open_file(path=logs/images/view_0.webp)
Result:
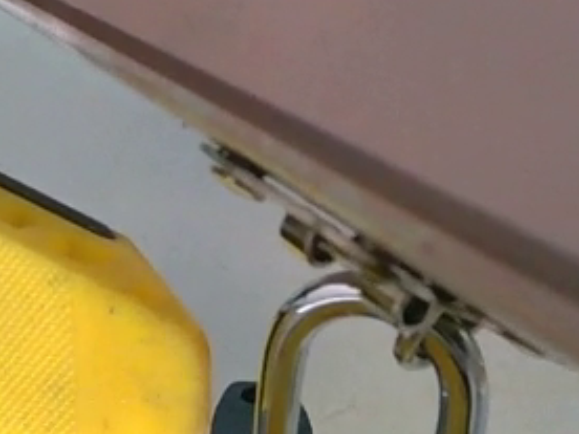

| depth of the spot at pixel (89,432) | 110 mm |
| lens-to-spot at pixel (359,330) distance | 150 mm |
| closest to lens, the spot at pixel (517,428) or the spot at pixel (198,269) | the spot at pixel (517,428) |
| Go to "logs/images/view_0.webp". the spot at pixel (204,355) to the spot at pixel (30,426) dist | 28 mm |
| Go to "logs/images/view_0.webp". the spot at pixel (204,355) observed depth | 108 mm |
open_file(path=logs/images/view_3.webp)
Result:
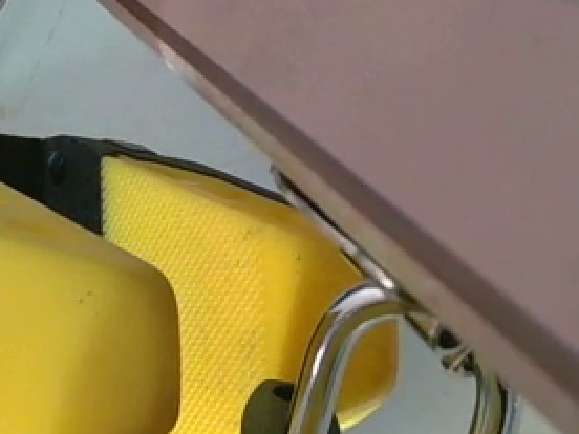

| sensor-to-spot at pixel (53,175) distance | 136 mm |
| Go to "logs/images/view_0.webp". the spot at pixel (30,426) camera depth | 113 mm |
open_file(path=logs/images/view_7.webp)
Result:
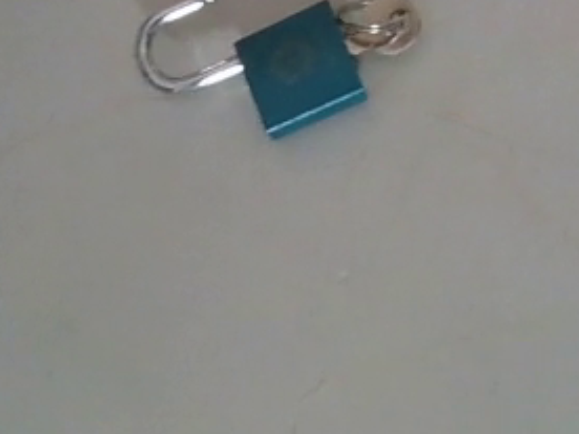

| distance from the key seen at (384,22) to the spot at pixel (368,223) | 47 mm |
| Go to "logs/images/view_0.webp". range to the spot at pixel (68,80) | 277 mm |
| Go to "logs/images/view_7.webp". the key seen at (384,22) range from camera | 197 mm |
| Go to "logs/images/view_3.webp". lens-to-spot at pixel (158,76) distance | 294 mm |
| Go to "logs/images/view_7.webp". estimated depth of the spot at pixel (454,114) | 192 mm |
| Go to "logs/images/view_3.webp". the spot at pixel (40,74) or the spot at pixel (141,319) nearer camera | the spot at pixel (141,319) |
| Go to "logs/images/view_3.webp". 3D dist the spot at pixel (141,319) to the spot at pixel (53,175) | 69 mm |
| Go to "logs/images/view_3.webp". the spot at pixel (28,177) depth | 136 mm |
